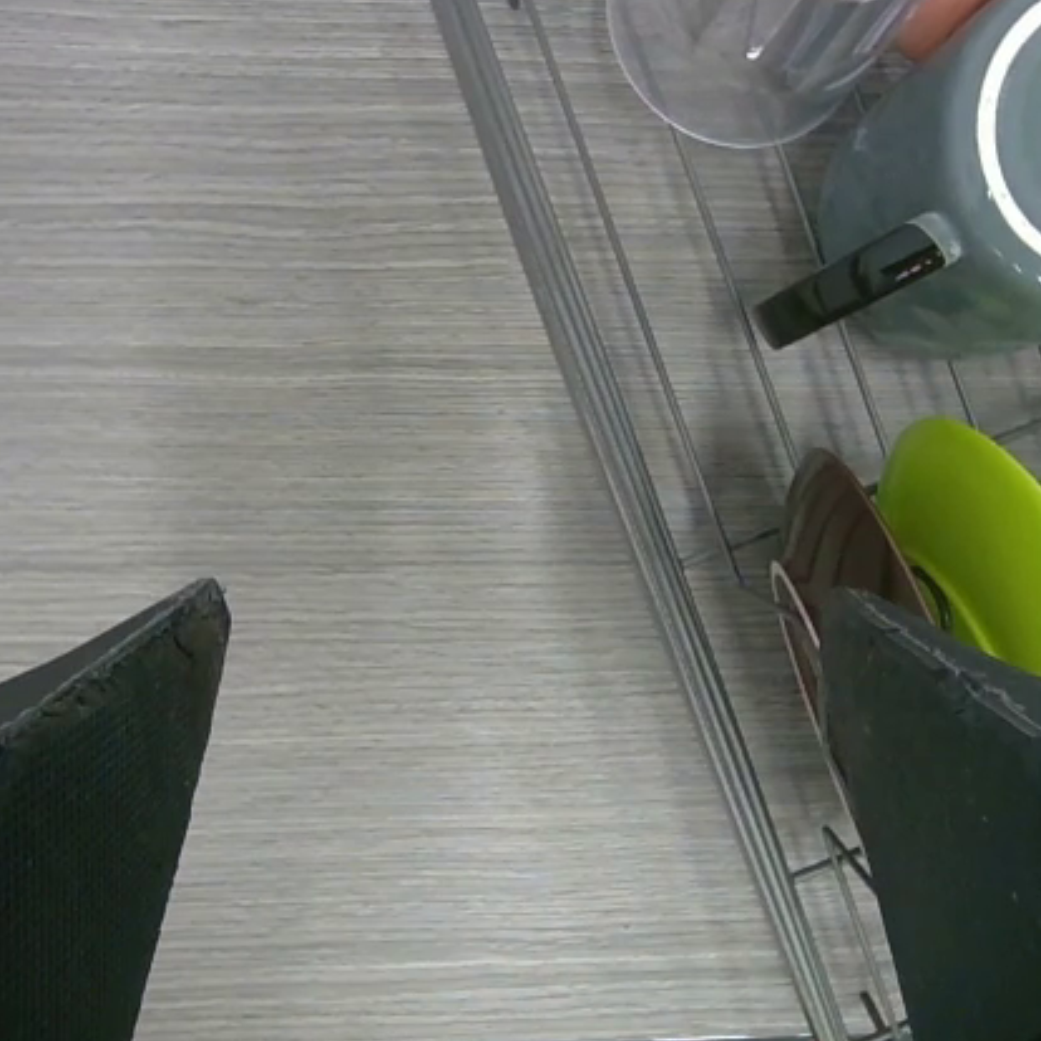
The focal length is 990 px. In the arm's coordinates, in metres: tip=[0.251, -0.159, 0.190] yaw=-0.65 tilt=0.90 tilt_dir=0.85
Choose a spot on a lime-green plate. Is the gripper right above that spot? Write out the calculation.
Lime-green plate: pixel (1019, 574)
Going straight down, the gripper lands at: (489, 557)
Offset right in the picture ~ 0.110 m
Offset up in the picture ~ 0.001 m
Picture right, in the arm's axes = (cos(yaw), sin(yaw)) = (cos(-0.65), sin(-0.65)) = (0.796, -0.605)
Picture up, in the arm's axes = (-sin(yaw), cos(yaw)) = (0.605, 0.796)
Move = offset right * picture right + offset up * picture up = 0.110 * (0.796, -0.605) + 0.001 * (0.605, 0.796) = (0.088, -0.066) m
New position = tip + move = (0.251, -0.159) + (0.088, -0.066) = (0.339, -0.225) m
Length of the move = sqrt(0.088**2 + (-0.066)**2) = 0.110 m
Lined up (within 0.02 m)? 0.110 >= 0.02, so no
